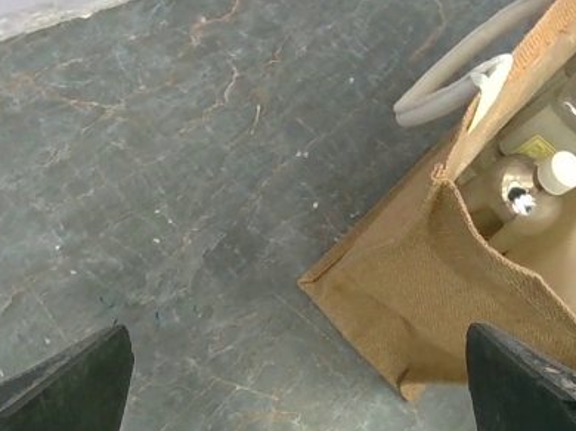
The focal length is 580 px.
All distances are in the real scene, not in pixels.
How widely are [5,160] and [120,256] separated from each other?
0.12m

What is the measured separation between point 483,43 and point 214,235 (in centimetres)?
28.3

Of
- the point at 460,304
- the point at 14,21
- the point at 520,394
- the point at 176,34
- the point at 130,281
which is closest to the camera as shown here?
the point at 520,394

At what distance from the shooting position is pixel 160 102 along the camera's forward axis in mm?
545

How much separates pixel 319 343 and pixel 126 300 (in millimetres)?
170

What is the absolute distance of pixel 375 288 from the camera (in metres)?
0.42

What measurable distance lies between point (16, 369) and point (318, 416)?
0.24 meters

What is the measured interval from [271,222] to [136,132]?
145 millimetres

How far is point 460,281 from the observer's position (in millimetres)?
347

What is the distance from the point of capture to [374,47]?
0.64m

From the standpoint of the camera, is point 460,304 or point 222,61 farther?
point 222,61

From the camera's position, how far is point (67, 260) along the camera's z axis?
0.47 metres

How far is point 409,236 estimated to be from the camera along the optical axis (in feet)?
1.13

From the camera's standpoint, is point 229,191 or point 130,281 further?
point 229,191

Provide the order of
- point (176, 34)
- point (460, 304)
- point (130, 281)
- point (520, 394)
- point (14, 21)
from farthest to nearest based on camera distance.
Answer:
1. point (176, 34)
2. point (14, 21)
3. point (130, 281)
4. point (460, 304)
5. point (520, 394)

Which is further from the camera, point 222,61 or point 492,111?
point 222,61

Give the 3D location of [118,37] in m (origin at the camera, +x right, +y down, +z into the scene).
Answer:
(-0.158, -0.166, 0.556)

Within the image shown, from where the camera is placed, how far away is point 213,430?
458 millimetres

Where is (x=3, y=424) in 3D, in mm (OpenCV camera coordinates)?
(-43, 31, 85)

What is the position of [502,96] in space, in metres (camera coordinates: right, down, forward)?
(0.137, -0.075, 0.368)

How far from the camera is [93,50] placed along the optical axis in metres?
0.55

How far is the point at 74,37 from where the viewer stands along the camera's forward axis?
0.54m

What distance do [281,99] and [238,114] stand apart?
0.05 metres
